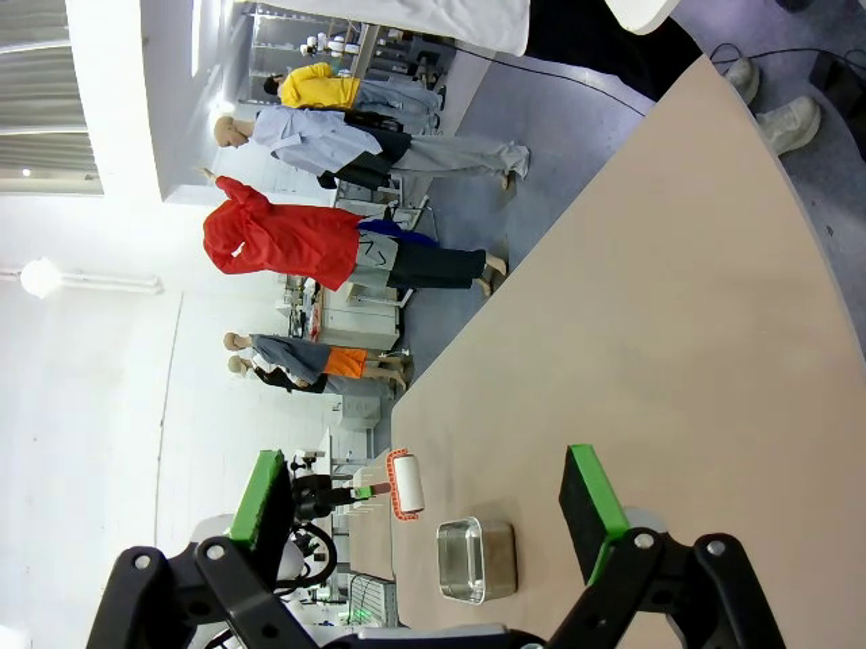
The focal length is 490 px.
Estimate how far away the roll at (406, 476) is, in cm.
90.1
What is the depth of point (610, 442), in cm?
48.5
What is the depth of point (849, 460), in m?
0.233
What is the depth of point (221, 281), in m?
4.848
